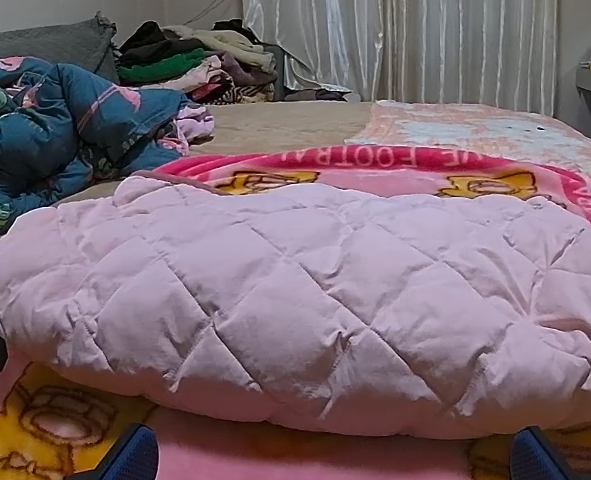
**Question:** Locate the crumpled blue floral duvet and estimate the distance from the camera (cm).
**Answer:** (11, 141), 83 cm

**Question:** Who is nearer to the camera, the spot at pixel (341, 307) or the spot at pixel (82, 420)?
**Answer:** spot at pixel (341, 307)

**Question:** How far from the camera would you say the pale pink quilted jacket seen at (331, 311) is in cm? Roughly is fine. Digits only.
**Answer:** 27

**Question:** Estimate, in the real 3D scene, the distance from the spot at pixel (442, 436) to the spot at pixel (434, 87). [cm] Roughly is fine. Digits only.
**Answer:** 273

